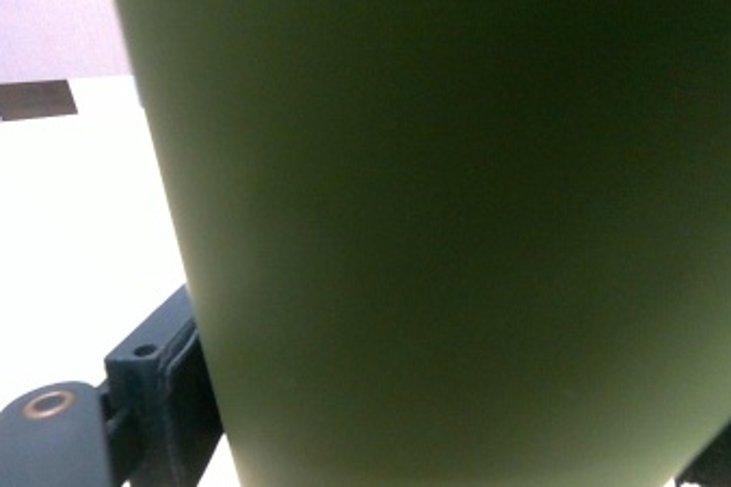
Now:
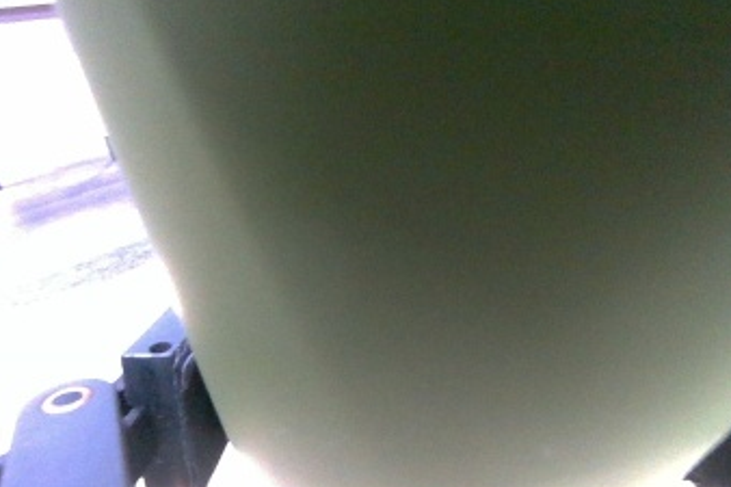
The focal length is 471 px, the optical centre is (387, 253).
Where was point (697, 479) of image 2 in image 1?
on the gripper
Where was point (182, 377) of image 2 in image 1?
on the gripper
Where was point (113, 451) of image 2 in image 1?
on the gripper
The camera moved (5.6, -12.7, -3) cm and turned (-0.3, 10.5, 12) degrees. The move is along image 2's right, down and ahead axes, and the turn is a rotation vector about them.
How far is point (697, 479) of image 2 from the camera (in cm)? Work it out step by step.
Match in image 1: it moves with the camera, so can't triangulate
Estimated depth ≈ 7.8 cm
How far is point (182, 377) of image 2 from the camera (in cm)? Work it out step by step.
Match in image 1: it moves with the camera, so can't triangulate
Estimated depth ≈ 7.0 cm
